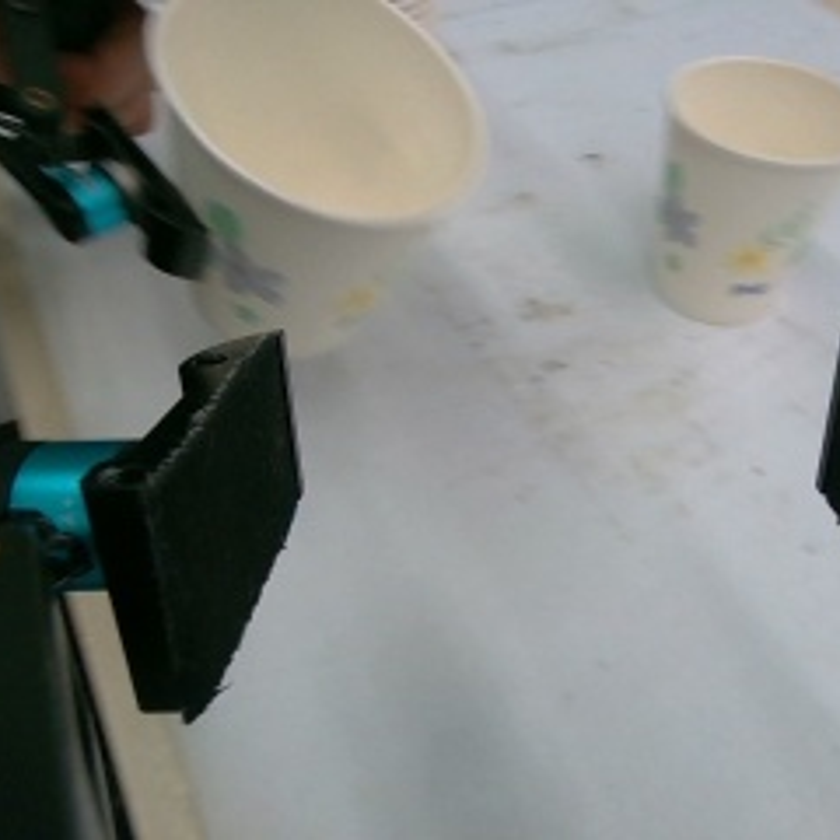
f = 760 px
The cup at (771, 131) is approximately 0.057 m in width.
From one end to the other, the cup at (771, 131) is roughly 0.097 m.
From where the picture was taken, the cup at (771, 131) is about 0.292 m away.
